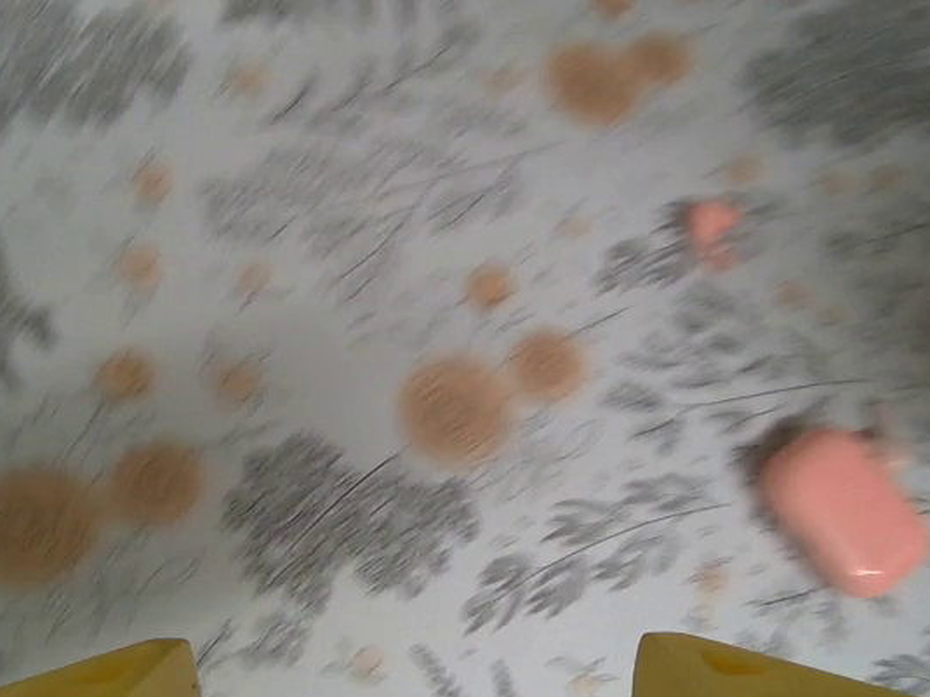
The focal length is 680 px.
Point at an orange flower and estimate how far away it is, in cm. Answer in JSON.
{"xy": [28, 525], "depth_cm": 21.4}
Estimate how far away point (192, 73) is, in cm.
27.4
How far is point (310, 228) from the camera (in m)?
0.26
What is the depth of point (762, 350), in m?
0.28
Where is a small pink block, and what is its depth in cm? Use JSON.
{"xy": [833, 494], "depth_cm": 24.0}
